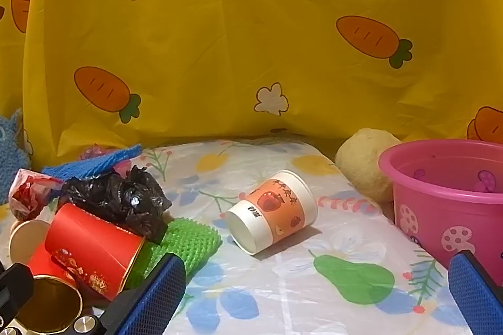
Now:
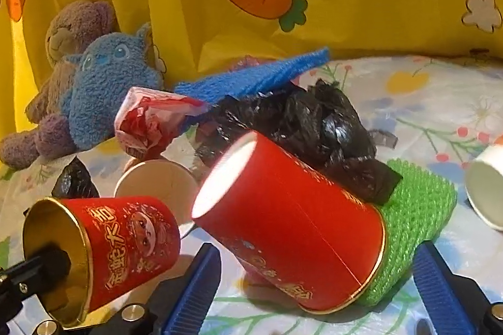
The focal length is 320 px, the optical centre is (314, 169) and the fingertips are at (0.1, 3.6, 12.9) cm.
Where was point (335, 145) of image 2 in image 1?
[130, 206]
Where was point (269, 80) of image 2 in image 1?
[100, 166]
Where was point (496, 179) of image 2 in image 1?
[239, 222]
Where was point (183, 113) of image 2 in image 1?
[50, 188]
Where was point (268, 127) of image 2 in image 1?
[98, 198]
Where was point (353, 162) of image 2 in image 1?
[139, 216]
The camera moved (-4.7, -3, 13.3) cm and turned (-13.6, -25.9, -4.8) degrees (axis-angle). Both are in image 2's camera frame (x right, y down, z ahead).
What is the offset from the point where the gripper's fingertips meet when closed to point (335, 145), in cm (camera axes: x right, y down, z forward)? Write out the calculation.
Same point in image 1: (130, 206)
Lens distortion: too large to triangulate
Depth by eye ~ 18.9 cm
Right of the camera = (x - centre x) * depth / focal length = (335 - 314) * 18.9 / 320 = 1.2 cm
Down from the camera = (y - centre y) * depth / focal length = (145 - 169) * 18.9 / 320 = -1.4 cm
Offset = (right, down, depth) - fingertips = (1.2, -1.4, 18.9) - (0.1, 3.6, 12.9) = (1.1, -5.0, 6.0) cm
Between the fingers? no
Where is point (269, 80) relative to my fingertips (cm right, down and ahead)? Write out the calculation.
Same point in image 1: (100, 166)
Lens distortion: too large to triangulate
Depth by eye ~ 21.3 cm
Right of the camera ~ -3.1 cm
Down from the camera ~ -6.1 cm
Offset = (right, down, depth) - fingertips = (-3.1, -6.1, 21.3) - (0.1, 3.6, 12.9) = (-3.2, -9.7, 8.4) cm
Between the fingers? no
